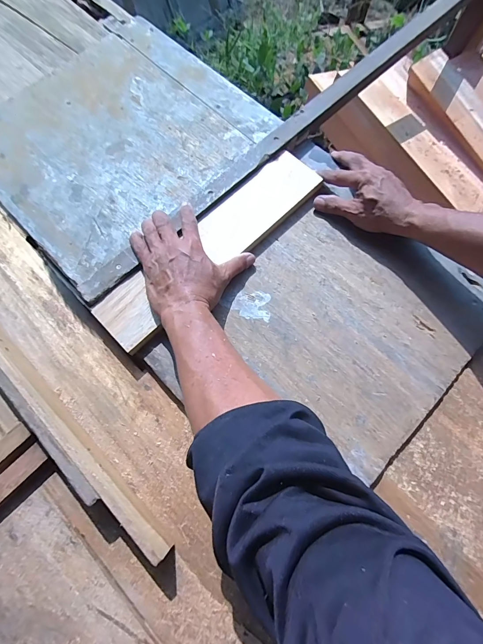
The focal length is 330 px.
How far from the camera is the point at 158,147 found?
51.6 cm

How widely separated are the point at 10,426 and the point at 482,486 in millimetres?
553

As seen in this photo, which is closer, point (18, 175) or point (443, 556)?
point (443, 556)

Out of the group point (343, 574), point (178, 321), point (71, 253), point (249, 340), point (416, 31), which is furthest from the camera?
point (416, 31)

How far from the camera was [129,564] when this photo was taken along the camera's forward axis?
34.9 centimetres

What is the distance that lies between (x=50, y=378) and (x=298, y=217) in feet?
1.30

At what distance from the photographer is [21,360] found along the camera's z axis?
0.41 metres

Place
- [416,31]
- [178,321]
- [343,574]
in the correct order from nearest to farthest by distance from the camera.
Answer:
[343,574]
[178,321]
[416,31]

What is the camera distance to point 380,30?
1.44 metres

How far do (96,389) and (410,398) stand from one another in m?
0.38

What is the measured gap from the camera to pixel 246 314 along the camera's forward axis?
16.59 inches

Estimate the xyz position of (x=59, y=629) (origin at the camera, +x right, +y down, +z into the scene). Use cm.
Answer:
(-18.5, 31.3, 33.3)

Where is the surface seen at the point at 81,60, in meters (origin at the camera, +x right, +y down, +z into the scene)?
(-0.289, -0.469, 0.587)

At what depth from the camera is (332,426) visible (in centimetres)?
37.9

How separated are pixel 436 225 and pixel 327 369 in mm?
210

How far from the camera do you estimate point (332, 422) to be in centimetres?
38.1

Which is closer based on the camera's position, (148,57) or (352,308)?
(352,308)

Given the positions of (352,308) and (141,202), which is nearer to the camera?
(352,308)

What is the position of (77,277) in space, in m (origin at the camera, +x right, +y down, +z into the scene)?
(-0.223, -0.060, 0.444)

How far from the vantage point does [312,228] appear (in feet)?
1.52

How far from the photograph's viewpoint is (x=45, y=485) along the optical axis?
14.72 inches

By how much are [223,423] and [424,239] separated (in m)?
0.34

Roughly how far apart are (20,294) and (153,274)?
212 millimetres
